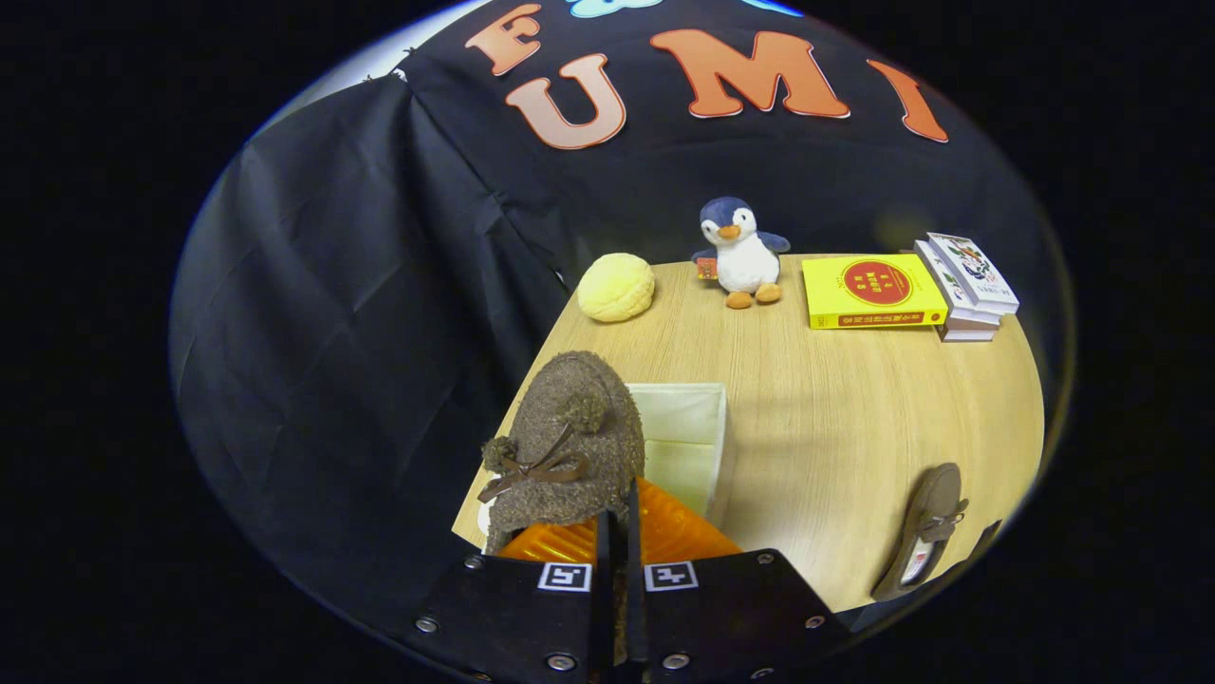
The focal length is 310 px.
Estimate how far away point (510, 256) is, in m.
0.910
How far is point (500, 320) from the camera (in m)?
0.942
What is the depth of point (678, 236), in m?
0.779
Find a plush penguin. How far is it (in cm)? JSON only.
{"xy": [744, 250], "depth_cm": 49.0}
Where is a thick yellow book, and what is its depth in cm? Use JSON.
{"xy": [875, 291], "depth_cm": 38.1}
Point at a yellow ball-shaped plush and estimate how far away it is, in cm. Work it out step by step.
Pixel: (618, 281)
Edge pixels: (578, 287), (653, 287)
Size in pixels = 653 − 578 = 75 px
True size ≈ 14.9 cm
Depth = focal length × true size / size in pixels = 310 × 14.9 / 75 = 61.6 cm
